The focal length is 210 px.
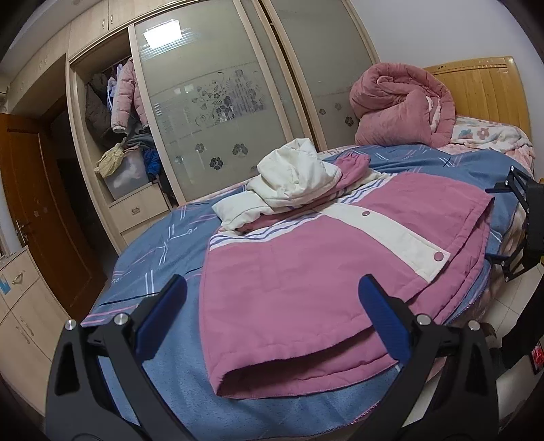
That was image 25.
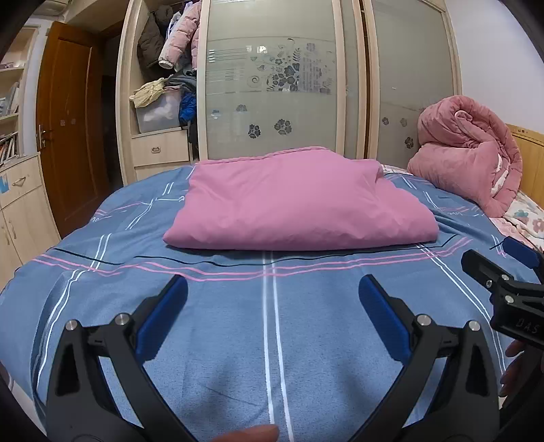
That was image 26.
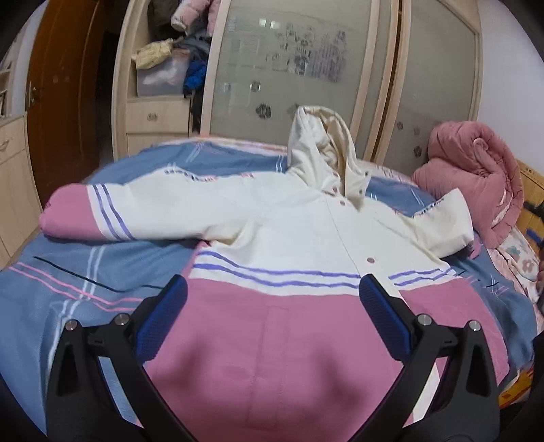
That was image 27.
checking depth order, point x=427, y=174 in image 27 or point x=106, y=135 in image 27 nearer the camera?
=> point x=427, y=174 in image 27
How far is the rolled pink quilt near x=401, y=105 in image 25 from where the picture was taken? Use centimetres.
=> 82.7 cm
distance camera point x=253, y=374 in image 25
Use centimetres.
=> 15.7 cm
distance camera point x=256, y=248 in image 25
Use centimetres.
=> 36.0 cm
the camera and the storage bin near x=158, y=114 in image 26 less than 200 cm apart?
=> yep
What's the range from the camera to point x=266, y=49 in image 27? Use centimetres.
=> 76.7 cm
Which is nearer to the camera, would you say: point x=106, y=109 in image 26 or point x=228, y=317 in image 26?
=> point x=228, y=317 in image 26
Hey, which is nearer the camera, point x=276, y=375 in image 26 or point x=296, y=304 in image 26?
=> point x=276, y=375 in image 26
